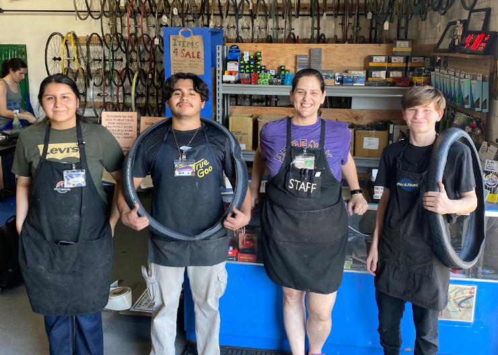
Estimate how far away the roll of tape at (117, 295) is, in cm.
286.3
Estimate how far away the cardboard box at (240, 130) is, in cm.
450.4
